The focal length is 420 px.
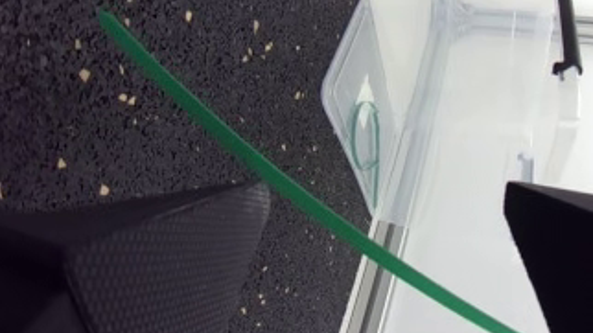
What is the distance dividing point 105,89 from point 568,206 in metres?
0.145

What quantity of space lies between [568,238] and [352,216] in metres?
0.354

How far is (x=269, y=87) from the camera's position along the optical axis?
24.2 centimetres

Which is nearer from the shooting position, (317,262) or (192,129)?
(192,129)

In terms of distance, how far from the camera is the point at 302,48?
27.1cm

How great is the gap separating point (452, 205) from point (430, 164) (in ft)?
0.225

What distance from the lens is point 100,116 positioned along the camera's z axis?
0.141m

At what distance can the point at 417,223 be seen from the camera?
44.1 centimetres

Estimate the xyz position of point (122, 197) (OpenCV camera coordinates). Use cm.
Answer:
(-6.9, 1.5, 15.7)

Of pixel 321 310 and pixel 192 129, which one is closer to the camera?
pixel 192 129

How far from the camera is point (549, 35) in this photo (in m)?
0.231

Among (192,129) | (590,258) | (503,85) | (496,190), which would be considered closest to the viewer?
(590,258)

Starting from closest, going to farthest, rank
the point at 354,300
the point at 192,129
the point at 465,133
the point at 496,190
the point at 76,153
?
the point at 76,153 → the point at 192,129 → the point at 465,133 → the point at 496,190 → the point at 354,300

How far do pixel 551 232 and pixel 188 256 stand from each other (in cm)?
7.1

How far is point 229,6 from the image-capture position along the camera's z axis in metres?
0.195

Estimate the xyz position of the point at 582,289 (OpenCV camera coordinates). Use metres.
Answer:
(0.050, 0.026, 0.062)

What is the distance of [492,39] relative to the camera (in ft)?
0.850

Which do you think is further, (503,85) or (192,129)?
(503,85)

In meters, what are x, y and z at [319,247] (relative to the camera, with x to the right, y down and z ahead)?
(0.017, 0.069, 0.351)

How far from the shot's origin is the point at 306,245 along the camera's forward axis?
1.069ft

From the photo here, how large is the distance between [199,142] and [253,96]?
0.049m

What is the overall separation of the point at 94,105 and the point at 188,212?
8.7 cm

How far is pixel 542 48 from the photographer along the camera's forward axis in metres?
0.229
